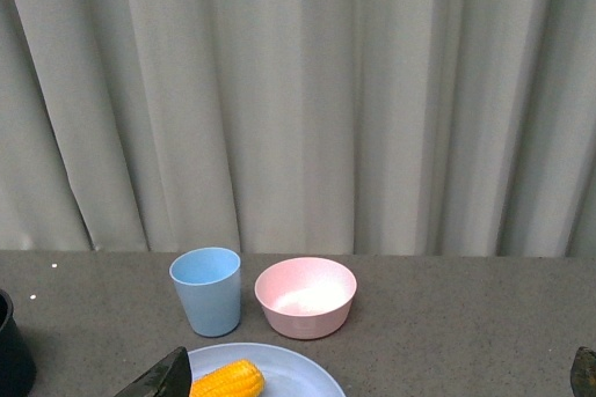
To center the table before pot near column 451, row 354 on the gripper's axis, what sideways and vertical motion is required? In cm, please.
right by 11.9 and down by 27.7
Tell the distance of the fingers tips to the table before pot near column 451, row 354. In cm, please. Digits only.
43.0
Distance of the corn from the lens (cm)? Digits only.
40.0
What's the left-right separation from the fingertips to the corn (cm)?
left by 10.6
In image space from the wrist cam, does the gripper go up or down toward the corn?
down
